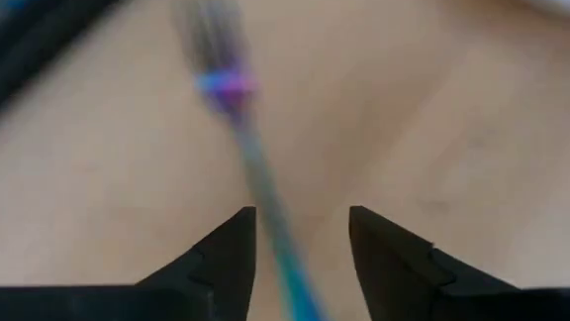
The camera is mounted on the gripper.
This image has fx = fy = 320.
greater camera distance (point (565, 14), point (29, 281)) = Point (565, 14)
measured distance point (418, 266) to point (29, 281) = 16.7 cm
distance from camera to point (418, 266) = 6.7 cm
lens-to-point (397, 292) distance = 7.4 cm
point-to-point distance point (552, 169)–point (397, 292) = 18.0 cm
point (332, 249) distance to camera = 16.6 cm
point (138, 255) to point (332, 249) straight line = 9.7 cm
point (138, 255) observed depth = 15.1 cm
